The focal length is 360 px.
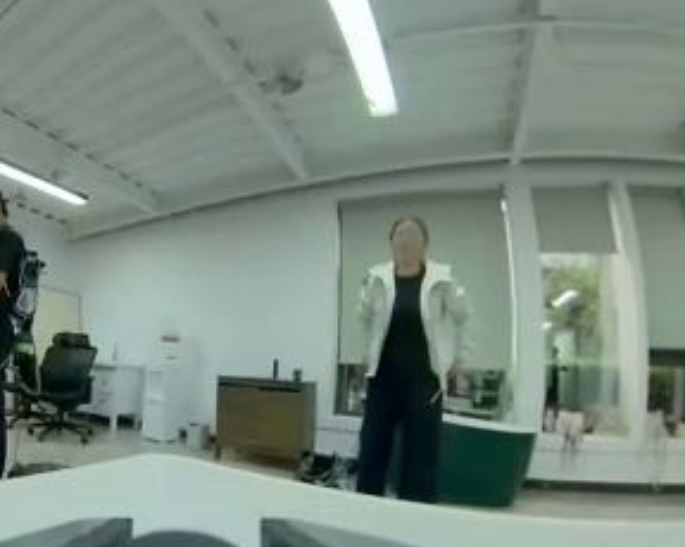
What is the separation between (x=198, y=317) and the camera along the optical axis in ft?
11.638

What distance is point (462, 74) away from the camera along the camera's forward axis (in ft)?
8.546

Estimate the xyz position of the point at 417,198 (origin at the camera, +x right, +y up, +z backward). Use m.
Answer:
(0.707, 0.694, -3.591)

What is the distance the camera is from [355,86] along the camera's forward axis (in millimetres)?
2680

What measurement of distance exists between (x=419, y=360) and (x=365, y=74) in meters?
1.611

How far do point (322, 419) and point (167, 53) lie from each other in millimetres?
3131

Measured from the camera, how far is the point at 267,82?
250.3 centimetres

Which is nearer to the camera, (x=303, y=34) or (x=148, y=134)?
(x=303, y=34)

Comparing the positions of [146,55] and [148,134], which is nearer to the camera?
[146,55]

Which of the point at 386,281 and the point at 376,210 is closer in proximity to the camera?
the point at 386,281

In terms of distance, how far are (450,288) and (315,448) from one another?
1.996 meters

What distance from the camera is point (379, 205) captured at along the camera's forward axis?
11.956 feet

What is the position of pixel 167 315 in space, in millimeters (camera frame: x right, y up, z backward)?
(-1895, -427, -3621)

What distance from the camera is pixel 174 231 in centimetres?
388.6

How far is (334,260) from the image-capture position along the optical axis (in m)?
3.526

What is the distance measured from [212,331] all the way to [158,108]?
7.179 feet

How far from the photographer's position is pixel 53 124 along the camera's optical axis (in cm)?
235.4

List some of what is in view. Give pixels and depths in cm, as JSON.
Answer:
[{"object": "cabinet", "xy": [269, 419], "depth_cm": 263.0}]
